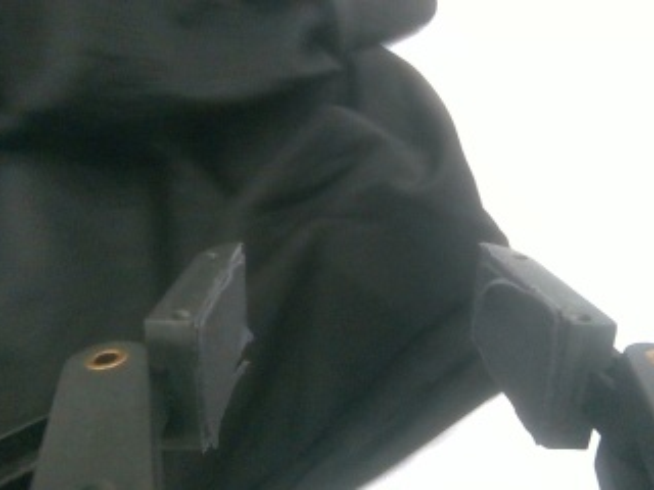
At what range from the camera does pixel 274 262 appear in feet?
0.553

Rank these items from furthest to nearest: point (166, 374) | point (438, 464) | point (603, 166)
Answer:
point (603, 166)
point (438, 464)
point (166, 374)

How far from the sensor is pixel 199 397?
0.067m

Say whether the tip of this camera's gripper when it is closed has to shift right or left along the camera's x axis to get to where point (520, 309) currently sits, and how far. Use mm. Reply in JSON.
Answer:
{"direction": "right", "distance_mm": 28}

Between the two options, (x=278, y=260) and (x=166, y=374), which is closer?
(x=166, y=374)

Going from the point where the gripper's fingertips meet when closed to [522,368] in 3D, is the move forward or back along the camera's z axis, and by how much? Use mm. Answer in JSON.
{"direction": "back", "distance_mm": 33}

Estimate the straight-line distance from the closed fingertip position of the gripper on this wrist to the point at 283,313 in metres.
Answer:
0.060

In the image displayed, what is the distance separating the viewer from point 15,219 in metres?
0.177

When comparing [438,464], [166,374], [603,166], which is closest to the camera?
[166,374]

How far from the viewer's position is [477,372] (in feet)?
0.497

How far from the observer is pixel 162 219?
0.595 feet

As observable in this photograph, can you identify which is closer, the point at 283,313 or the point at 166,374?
the point at 166,374

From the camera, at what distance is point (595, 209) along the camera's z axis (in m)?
0.177

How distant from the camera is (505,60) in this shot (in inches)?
8.07

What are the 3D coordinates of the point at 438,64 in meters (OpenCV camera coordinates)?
(0.051, -0.084, 0.206)

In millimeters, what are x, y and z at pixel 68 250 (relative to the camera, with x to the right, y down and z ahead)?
(-103, 2, 175)

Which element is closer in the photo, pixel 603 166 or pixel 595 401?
pixel 595 401

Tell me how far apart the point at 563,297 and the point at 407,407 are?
0.089m

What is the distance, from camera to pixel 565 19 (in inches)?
8.35

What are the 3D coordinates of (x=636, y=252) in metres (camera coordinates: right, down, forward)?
(0.118, 0.003, 0.170)

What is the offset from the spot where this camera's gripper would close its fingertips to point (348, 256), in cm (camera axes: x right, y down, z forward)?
(0.1, -0.2, 5.4)

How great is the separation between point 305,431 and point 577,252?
0.400 feet

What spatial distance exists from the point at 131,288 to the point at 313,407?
84 millimetres

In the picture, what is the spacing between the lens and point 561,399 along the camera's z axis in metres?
0.070

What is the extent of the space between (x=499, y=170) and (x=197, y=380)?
0.518 ft

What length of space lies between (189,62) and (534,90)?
0.152 meters
